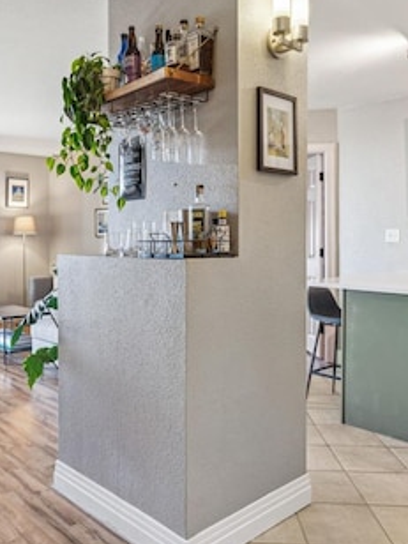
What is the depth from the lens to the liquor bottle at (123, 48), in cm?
236.6
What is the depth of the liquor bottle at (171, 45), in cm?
205.5
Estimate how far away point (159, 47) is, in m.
2.178
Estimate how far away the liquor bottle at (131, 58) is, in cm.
224.6
